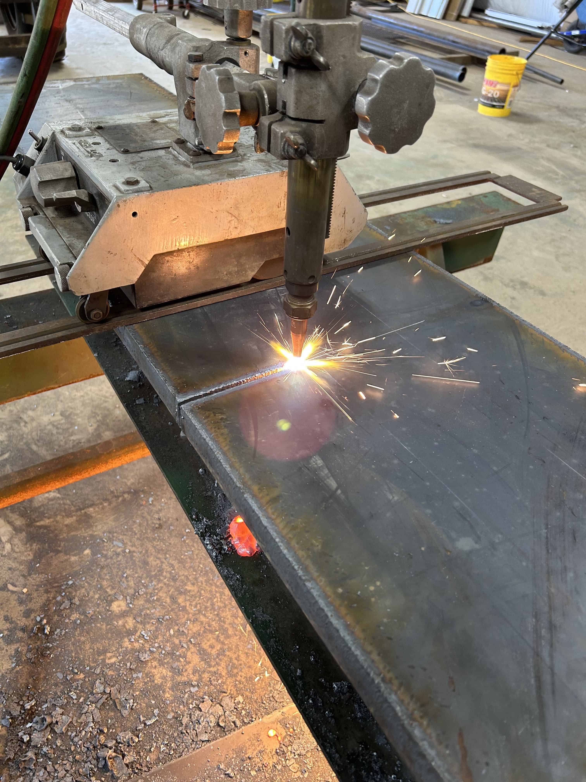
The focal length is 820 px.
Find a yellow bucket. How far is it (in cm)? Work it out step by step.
Pixel: (500, 84)
Opposite edges: (490, 116), (509, 55)
Span in pixels = sqrt((509 - 490)^2 + (116 - 55)^2) = 64 px
Physical span ≈ 31.4 cm
Distance from the camera = focal length * physical span / span in pixels = 820 * 31.4 / 64 = 402.3 cm
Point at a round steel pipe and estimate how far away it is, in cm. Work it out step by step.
Pixel: (426, 60)
Opposite edges: (360, 41), (465, 74)
Span in pixels = sqrt((465 - 360)^2 + (74 - 41)^2) = 110 px
Physical span ≈ 62.3 cm
Distance from the camera = focal length * physical span / span in pixels = 820 * 62.3 / 110 = 464.4 cm
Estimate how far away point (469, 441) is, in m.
1.04
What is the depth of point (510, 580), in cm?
90.3
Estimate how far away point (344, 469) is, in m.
1.00
